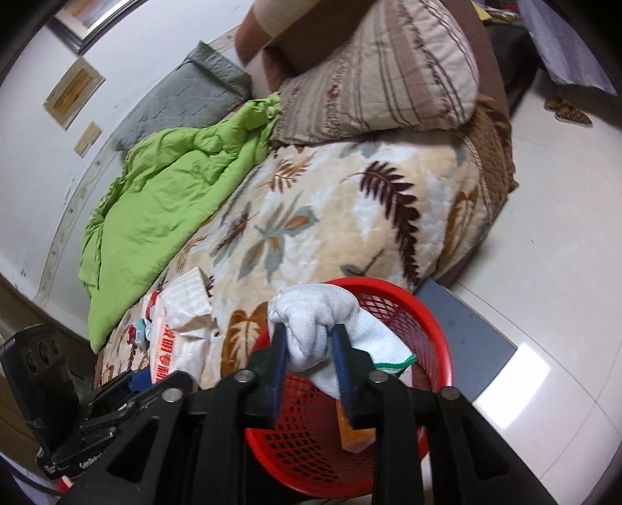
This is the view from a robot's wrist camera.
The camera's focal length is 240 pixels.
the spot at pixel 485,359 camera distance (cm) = 25.1
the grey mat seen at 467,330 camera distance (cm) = 29.1
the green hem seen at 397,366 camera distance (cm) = 13.0
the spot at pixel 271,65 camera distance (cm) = 66.8
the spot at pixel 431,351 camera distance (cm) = 16.4
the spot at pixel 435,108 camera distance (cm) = 23.2
